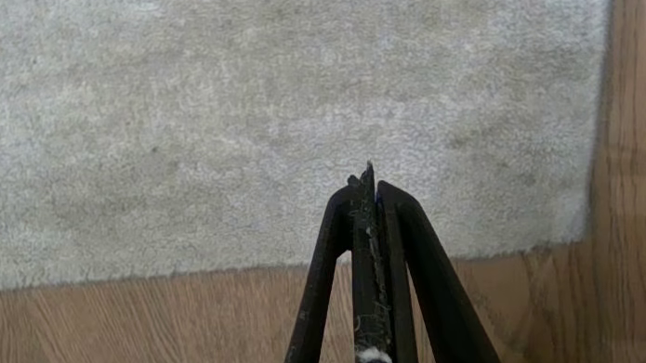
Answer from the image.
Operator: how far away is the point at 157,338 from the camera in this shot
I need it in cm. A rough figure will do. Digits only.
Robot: 54
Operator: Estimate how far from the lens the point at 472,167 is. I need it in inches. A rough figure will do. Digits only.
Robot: 18
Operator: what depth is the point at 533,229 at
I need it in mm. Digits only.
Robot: 477
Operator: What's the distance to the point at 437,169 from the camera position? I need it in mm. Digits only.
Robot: 466
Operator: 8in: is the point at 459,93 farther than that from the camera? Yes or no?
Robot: Yes
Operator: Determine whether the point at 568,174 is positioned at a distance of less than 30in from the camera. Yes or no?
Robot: Yes
